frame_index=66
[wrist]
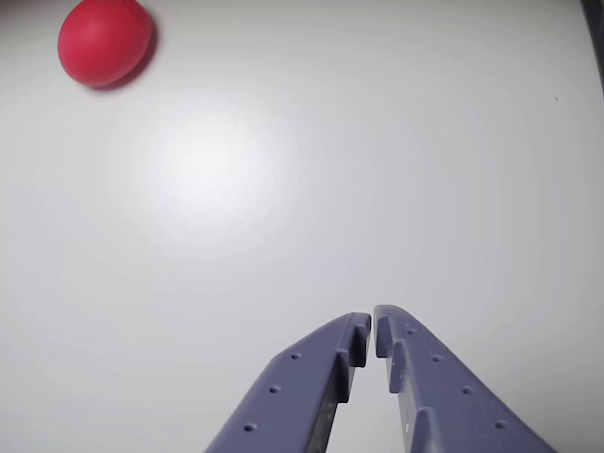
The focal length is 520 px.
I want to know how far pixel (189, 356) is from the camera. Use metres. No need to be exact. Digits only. 0.30
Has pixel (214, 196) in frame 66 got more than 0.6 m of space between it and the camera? No
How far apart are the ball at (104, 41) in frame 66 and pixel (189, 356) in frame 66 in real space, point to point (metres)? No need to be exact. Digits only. 0.20
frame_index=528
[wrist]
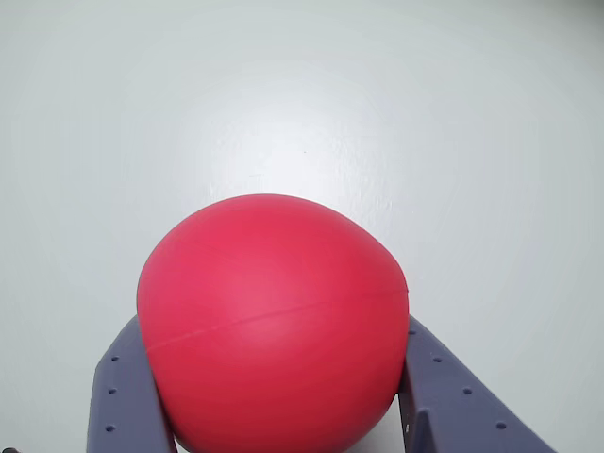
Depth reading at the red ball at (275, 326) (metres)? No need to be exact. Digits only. 0.09
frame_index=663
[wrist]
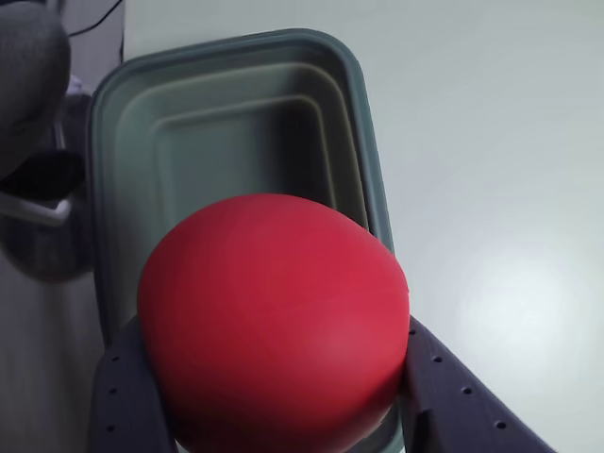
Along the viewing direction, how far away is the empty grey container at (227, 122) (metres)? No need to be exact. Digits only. 0.24
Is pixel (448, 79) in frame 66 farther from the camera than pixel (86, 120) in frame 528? Yes
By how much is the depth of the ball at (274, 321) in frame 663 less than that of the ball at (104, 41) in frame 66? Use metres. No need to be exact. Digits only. 0.17
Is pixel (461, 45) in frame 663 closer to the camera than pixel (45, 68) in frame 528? No
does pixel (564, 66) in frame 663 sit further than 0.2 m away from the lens Yes
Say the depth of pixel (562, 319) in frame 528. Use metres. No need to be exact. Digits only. 0.22
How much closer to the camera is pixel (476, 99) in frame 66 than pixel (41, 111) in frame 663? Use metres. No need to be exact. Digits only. 0.13
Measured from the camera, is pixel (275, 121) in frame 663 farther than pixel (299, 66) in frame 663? Yes
